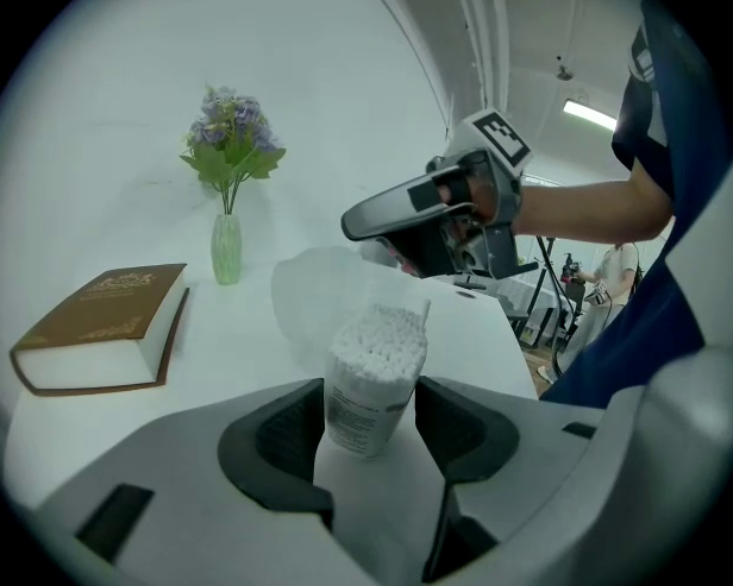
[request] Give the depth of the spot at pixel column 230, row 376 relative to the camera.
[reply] The spot at pixel column 230, row 376 has a depth from the camera of 12.6 cm.
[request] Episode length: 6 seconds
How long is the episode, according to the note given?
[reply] 6 seconds
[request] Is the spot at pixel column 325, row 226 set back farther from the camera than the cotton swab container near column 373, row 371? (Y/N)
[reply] Y.
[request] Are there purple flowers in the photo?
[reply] Yes, there are purple flowers in the photo.
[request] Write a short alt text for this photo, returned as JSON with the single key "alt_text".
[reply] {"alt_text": "A gripper holds a clear container of white cotton swabs over a white table, while a person nearby holds another gripper device."}
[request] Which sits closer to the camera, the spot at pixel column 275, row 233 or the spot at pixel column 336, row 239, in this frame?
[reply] In the comparison between the spot at pixel column 275, row 233 and the spot at pixel column 336, row 239, the closer to the camera is the spot at pixel column 275, row 233.
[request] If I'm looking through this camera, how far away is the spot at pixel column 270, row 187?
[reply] The camera is separated from the spot at pixel column 270, row 187 by 40.7 cm.
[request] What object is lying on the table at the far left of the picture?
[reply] It is a thick book with a brown cover.
